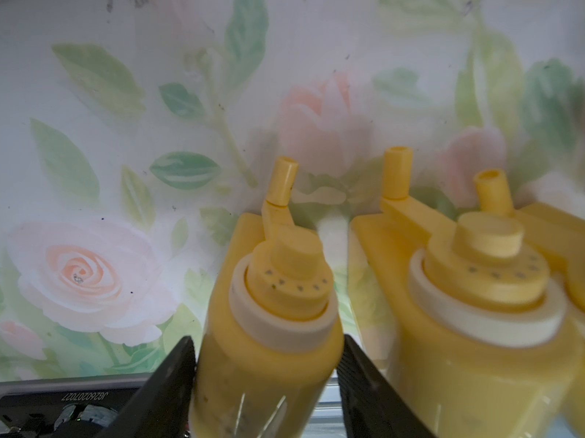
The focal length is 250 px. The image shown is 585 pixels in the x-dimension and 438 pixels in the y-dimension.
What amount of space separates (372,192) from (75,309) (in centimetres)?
22.0

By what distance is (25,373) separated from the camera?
0.657 feet

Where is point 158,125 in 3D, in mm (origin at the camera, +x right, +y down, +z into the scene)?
(-69, -45, 119)

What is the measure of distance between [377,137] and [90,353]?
259 millimetres

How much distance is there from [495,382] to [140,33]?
0.555 feet

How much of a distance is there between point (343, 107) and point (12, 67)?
0.532 feet

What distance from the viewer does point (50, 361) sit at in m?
0.193

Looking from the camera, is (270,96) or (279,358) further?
(270,96)

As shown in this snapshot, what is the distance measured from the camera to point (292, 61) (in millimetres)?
110

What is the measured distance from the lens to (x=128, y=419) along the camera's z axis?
0.190ft

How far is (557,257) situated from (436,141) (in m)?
0.061

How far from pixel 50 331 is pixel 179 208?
0.159 m

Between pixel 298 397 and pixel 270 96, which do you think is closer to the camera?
pixel 298 397

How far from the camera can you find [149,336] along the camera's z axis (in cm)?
18.1

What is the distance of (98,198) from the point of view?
0.440 feet

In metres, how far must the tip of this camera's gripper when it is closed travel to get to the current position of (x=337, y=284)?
0.076

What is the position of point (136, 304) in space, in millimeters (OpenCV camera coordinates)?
(-113, 58, 168)

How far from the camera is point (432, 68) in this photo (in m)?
0.114

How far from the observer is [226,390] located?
7.1 centimetres

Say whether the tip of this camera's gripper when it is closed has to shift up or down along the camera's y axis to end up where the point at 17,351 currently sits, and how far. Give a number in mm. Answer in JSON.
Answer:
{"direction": "down", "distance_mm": 57}

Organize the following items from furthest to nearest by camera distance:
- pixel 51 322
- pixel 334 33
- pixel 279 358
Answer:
pixel 51 322 → pixel 334 33 → pixel 279 358

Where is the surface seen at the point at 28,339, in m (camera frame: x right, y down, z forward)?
(-0.216, 0.093, 0.183)

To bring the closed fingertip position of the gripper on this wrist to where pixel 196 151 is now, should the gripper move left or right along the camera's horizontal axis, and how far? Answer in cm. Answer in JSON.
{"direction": "left", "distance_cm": 4.1}

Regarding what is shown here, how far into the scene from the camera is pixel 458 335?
7.1 cm

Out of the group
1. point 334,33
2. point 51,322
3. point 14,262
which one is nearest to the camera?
point 334,33

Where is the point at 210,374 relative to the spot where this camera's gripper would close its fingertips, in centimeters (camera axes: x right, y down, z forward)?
(-1.6, -0.4, -2.2)

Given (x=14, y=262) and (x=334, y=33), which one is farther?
(x=14, y=262)
